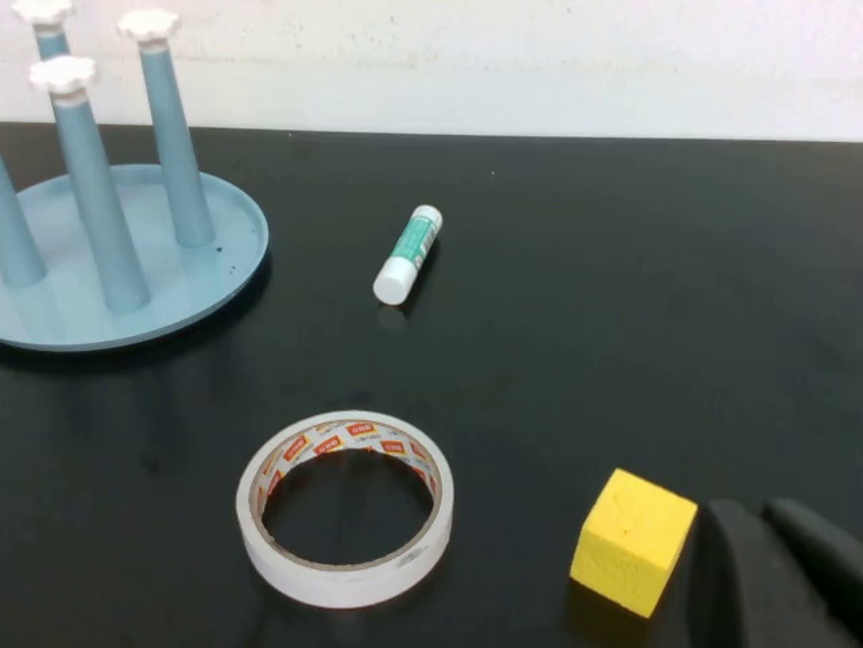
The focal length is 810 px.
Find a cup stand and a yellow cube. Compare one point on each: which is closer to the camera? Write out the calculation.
Cup stand: pixel (124, 290), depth ≈ 46.4 cm
Yellow cube: pixel (631, 543), depth ≈ 31.0 cm
Comparison: 31.0 < 46.4
Closer: yellow cube
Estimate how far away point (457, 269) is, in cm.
50.0
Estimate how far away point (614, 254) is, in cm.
51.4
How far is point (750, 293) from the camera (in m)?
0.486
